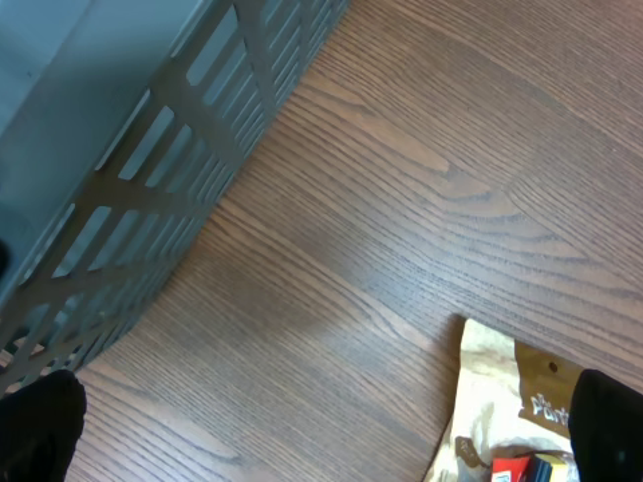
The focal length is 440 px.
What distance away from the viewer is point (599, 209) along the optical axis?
1.133ft

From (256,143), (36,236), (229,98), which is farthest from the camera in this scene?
(256,143)

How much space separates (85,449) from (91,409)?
33 millimetres

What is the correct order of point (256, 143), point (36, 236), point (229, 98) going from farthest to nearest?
point (256, 143) > point (229, 98) > point (36, 236)

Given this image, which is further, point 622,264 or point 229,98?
point 622,264

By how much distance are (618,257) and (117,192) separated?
0.368 m

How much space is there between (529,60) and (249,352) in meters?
0.323

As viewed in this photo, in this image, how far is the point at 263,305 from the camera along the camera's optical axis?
345 millimetres

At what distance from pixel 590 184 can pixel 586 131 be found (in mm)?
42

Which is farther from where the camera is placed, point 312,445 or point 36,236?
point 312,445

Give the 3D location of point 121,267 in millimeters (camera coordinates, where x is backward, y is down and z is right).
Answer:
(-190, 11, -88)

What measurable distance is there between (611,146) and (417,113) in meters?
0.158

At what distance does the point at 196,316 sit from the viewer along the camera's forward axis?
1.130ft

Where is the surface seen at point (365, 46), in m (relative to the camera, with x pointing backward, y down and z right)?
(-0.347, -0.156, 0.035)

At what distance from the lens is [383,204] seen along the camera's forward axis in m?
0.345

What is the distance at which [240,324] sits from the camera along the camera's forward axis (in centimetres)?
34.4

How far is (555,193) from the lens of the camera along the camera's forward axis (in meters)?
0.345

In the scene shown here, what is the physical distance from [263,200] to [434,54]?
0.590 feet

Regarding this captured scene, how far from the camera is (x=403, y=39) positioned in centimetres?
34.7

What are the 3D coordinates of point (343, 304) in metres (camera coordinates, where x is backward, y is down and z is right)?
(-0.344, 0.050, 0.017)

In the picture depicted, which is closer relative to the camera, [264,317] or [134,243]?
[134,243]

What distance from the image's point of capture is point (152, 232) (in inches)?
7.93

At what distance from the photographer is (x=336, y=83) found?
0.347 metres
